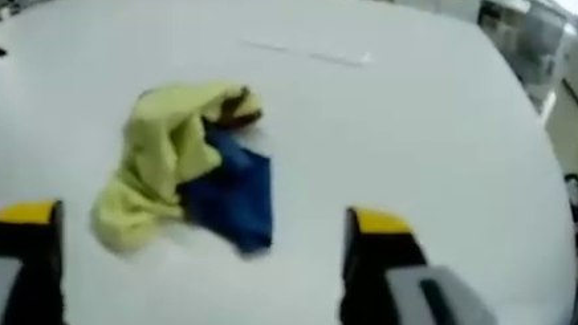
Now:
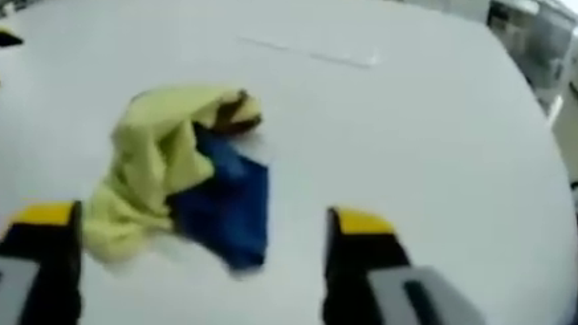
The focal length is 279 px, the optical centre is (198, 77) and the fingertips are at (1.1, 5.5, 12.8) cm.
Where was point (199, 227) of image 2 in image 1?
[209, 214]
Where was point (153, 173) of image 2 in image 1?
[166, 162]
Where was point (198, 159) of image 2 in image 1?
[206, 150]
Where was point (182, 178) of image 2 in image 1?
[192, 167]
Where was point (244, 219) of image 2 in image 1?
[250, 205]
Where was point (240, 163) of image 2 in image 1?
[245, 155]
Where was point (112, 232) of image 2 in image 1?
[124, 222]
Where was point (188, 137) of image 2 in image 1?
[197, 129]
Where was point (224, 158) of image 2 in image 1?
[229, 149]
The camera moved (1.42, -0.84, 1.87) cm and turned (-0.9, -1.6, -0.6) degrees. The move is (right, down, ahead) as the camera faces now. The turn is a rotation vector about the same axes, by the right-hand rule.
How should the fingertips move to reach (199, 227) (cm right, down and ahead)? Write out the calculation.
Match in image 1: (209, 214)
Lens distortion: too large to triangulate
Depth by eye: about 22.5 cm
Right of the camera: about 0.1 cm
Down from the camera: about 13.5 cm
From the fingertips = (right, down, depth) - fingertips = (0.1, 13.5, 22.5) - (1.1, 5.5, 12.8) = (-1.0, 8.0, 9.7) cm
Would closing now pinch that exact spot? no
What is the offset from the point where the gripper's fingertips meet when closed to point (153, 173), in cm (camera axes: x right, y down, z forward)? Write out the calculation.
Match in image 1: (166, 162)
Lens distortion: too large to triangulate
Depth by eye: about 22.3 cm
Right of the camera: about -3.8 cm
Down from the camera: about 8.1 cm
From the fingertips = (right, down, depth) - fingertips = (-3.8, 8.1, 22.3) - (1.1, 5.5, 12.8) = (-4.9, 2.6, 9.5) cm
Would closing now pinch that exact spot? no
